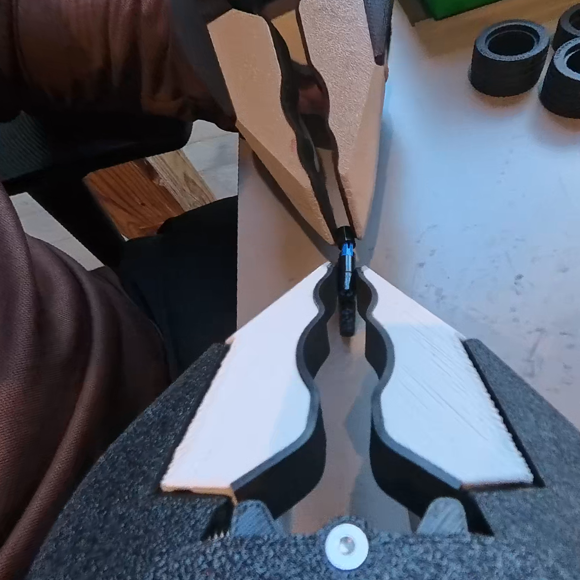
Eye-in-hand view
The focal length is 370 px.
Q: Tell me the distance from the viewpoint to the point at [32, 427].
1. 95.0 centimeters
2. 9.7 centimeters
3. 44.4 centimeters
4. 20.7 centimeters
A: 4. 20.7 centimeters
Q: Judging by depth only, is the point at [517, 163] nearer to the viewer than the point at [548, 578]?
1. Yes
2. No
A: 2. No
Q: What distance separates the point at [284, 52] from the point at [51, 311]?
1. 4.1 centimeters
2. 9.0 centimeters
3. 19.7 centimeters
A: 3. 19.7 centimeters
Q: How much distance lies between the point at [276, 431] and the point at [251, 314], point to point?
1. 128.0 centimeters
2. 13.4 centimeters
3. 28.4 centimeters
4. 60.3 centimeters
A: 2. 13.4 centimeters
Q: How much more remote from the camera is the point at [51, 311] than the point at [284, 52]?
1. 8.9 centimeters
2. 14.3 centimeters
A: 1. 8.9 centimeters
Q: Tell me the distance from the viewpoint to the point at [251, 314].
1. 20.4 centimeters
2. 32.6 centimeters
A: 1. 20.4 centimeters
